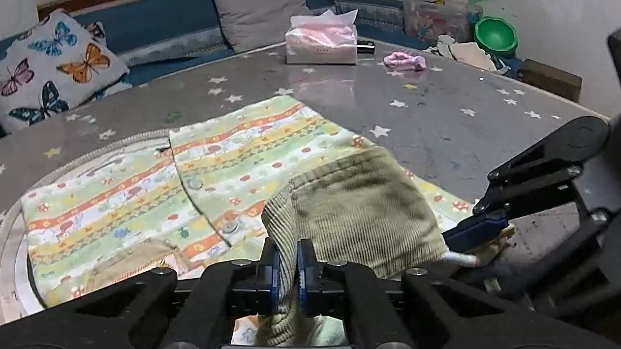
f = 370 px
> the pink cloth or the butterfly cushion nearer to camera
Should be the pink cloth.
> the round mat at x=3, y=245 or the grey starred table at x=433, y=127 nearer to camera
Should be the round mat.
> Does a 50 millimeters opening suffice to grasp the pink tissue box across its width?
no
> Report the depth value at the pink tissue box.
Somewhere near 584 millimeters.
